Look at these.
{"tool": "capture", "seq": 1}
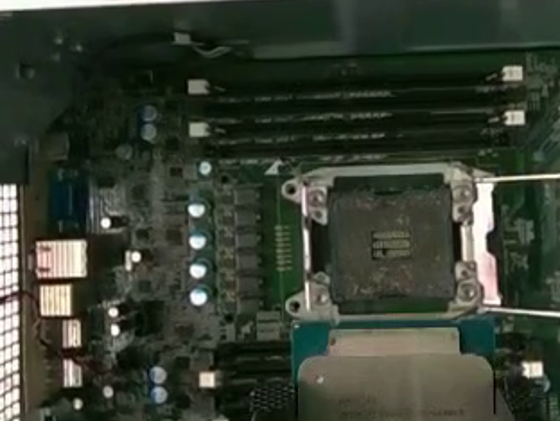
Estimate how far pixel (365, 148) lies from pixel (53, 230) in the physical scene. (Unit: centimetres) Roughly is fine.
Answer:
15
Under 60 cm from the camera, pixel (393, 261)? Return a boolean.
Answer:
True
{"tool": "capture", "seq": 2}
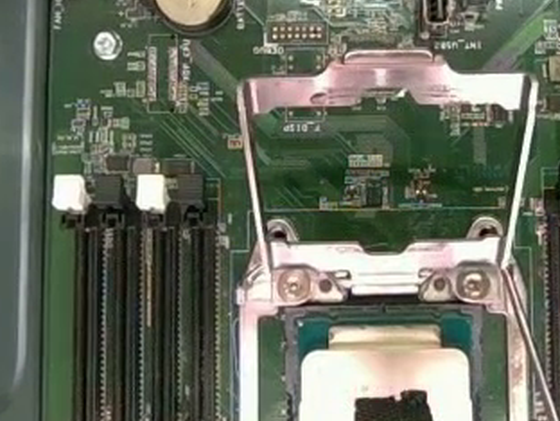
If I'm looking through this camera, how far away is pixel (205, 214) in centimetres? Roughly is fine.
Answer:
19
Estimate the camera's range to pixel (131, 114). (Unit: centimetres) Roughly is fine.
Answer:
20
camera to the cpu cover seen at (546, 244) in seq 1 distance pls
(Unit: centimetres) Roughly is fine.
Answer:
33
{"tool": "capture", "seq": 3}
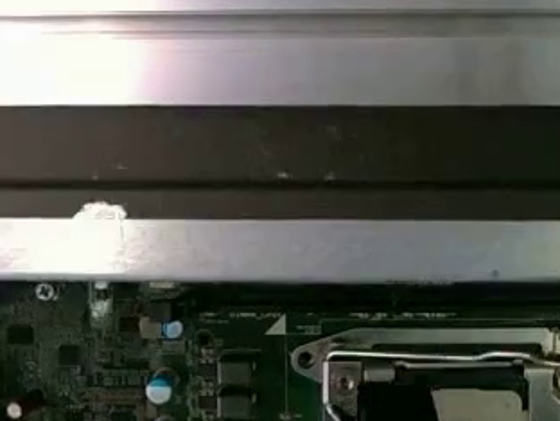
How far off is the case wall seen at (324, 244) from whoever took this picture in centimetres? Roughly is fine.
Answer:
8
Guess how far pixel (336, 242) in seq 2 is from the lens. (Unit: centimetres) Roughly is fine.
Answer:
19
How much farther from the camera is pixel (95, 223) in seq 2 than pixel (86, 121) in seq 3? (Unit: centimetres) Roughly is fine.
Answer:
11
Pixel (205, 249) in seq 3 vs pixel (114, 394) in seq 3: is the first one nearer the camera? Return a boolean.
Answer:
True
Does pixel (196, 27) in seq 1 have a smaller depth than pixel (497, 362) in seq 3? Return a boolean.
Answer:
False
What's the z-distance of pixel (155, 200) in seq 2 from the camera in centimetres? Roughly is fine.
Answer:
18
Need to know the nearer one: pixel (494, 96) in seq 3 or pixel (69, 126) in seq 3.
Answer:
pixel (69, 126) in seq 3
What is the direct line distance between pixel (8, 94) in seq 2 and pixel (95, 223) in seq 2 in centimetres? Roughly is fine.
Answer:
4
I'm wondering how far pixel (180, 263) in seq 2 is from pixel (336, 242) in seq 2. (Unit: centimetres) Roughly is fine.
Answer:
4
